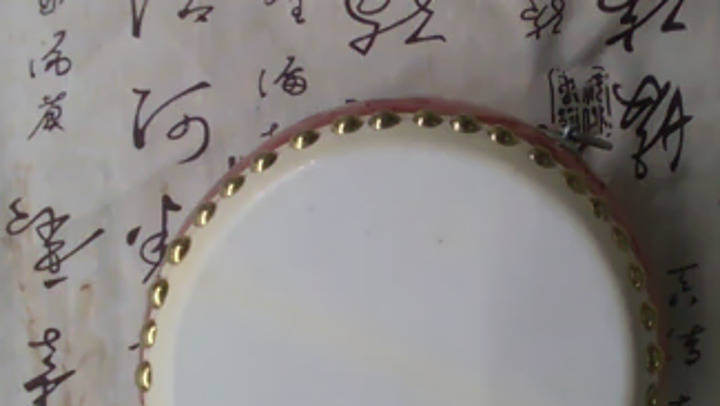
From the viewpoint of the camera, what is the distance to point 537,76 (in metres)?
0.409

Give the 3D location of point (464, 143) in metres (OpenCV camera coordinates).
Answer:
(0.032, -0.019, 0.309)

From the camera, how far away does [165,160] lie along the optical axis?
434mm

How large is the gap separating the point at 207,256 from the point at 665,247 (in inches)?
7.84

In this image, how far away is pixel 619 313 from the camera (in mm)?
301

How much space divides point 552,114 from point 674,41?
0.198 ft

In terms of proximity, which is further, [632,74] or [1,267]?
[1,267]

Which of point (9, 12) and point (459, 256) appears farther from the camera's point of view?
point (9, 12)

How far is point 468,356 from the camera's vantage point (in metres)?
0.303

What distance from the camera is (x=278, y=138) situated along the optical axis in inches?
13.08

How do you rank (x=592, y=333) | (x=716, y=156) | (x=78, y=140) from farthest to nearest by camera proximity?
(x=78, y=140) > (x=716, y=156) > (x=592, y=333)

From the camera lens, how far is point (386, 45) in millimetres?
421

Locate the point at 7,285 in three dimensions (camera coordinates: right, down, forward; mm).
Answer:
(-145, 34, 441)

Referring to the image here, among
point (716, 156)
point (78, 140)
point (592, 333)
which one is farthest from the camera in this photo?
point (78, 140)

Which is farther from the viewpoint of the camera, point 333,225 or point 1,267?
point 1,267

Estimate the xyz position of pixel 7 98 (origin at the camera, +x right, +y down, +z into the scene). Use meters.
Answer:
(-0.144, -0.043, 0.441)

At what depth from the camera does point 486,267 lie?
0.996 ft

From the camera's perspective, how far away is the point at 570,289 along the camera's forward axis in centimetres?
30.2

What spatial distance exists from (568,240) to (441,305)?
4.4 centimetres

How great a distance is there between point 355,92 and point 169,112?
0.078m

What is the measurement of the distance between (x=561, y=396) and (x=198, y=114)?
0.206 metres

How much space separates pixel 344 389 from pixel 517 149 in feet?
0.299

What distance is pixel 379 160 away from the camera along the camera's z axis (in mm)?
309
